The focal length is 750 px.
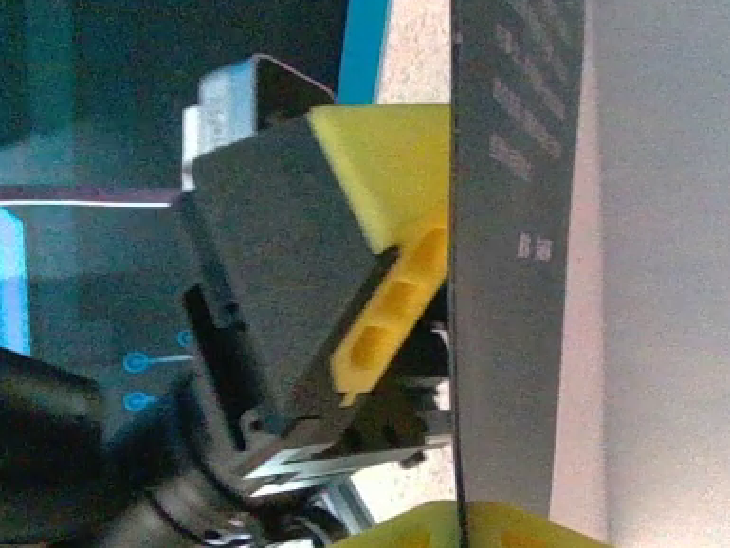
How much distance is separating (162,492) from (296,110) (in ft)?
0.395

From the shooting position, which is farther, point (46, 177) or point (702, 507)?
point (46, 177)

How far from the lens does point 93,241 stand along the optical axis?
54.2 cm

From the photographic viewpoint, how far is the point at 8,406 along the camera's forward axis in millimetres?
210

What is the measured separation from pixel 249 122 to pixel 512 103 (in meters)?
0.127

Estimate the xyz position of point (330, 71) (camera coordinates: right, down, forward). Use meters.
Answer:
(-0.024, -0.148, 0.547)

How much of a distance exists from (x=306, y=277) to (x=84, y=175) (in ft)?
1.372

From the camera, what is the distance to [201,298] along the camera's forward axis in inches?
6.70

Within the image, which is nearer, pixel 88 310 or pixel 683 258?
pixel 683 258

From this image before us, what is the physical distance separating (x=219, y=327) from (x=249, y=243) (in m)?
0.021

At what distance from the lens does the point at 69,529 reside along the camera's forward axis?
0.709ft

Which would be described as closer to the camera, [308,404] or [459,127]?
[459,127]

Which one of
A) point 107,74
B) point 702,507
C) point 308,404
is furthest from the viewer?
point 107,74

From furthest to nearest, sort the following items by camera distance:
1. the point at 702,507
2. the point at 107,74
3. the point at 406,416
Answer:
the point at 107,74 > the point at 702,507 > the point at 406,416

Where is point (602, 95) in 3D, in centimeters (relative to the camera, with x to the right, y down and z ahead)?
(9.4, -7.1, 28.6)

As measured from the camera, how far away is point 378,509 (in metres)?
0.508

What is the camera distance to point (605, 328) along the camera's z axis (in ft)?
0.960

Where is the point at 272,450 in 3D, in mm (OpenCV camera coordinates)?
(-18, 35, 151)

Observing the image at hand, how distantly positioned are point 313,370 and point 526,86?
0.213 feet

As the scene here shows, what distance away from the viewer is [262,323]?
147mm

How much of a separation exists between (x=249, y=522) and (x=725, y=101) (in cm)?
20.0

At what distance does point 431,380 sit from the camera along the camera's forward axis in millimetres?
219

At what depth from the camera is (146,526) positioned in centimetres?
22.2
